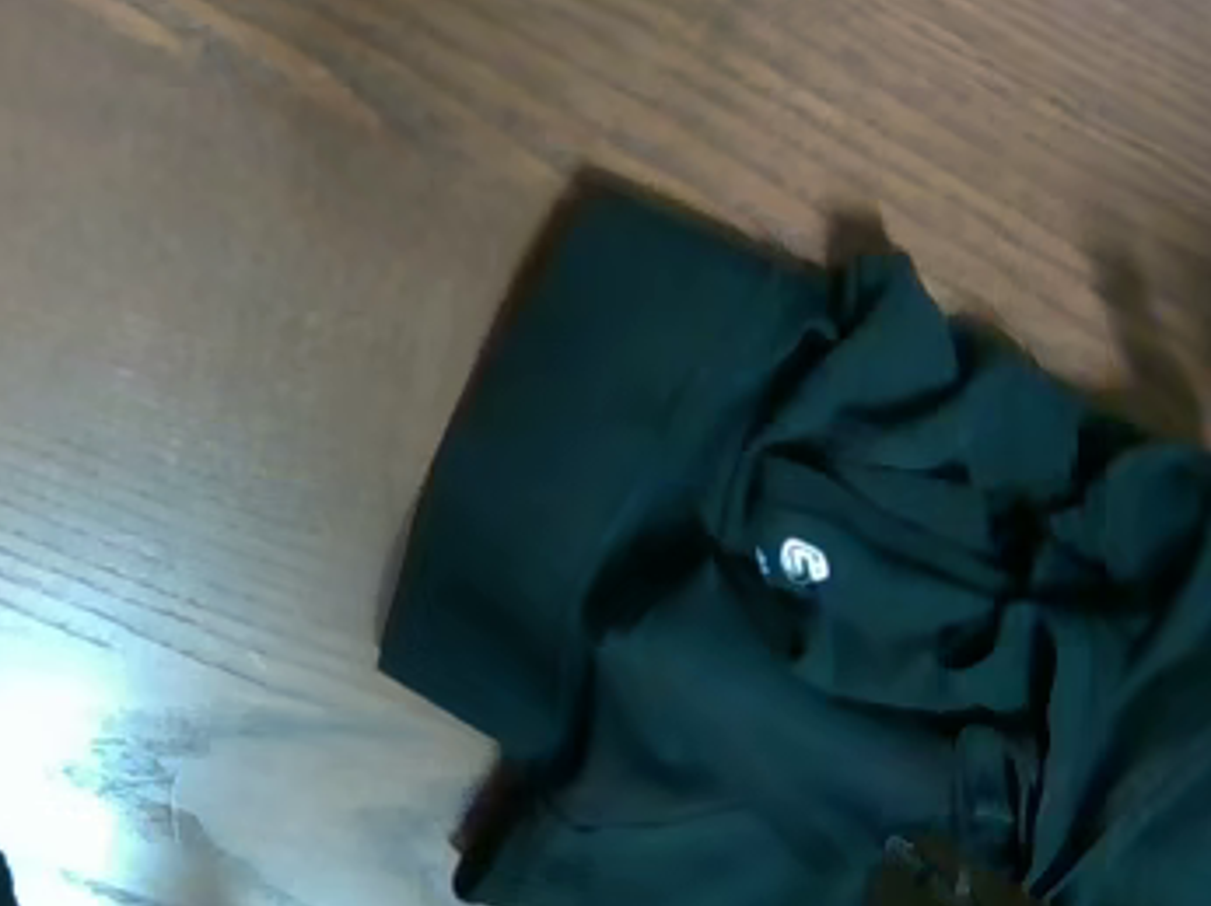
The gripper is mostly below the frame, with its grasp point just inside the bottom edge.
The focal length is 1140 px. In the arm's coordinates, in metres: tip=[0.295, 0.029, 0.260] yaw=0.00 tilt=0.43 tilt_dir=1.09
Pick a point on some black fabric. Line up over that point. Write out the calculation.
Black fabric: pixel (1051, 687)
Spot straight below the gripper: (262, 531)
Gap right in the picture ≈ 0.263 m
Gap up in the picture ≈ -0.052 m
Picture right, in the arm's axes = (cos(yaw), sin(yaw)) = (cos(0.00), sin(0.00)) = (1.000, 0.000)
Picture up, in the arm's axes = (-sin(yaw), cos(yaw)) = (0.000, 1.000)
Move = gap right × picture right + gap up × picture up = 0.263 × (1.000, 0.000) + (-0.052) × (0.000, 1.000) = (0.263, -0.052) m
Target = tip + move = (0.295, 0.029) + (0.263, -0.052) = (0.558, -0.023) m
Distance to move = √(0.263² + (-0.052)²) = 0.268 m
Already lined up (within 0.02 m)? 0.268 ≥ 0.02, so no
